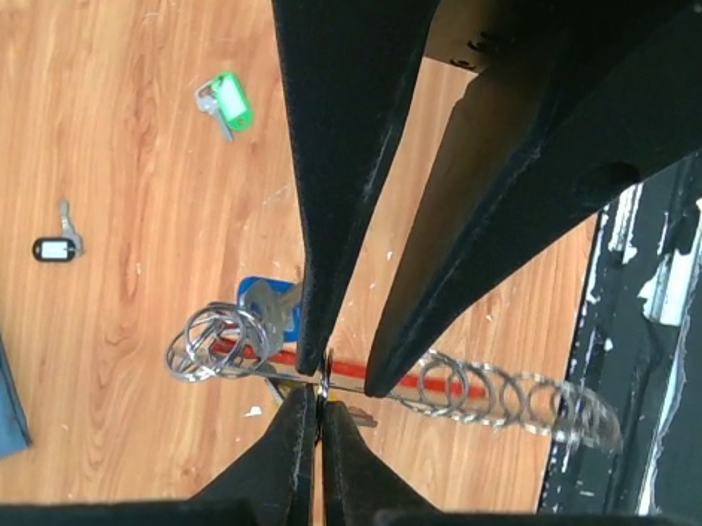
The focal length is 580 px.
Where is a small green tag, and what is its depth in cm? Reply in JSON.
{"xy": [227, 90], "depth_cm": 46.4}
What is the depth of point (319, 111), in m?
0.079
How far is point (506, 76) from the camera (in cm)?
10.2
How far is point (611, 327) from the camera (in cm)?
39.7
